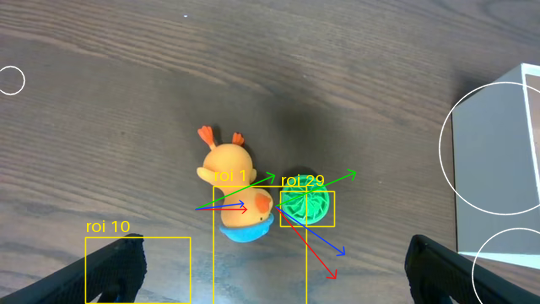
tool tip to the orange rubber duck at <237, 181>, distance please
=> about 17.8 cm
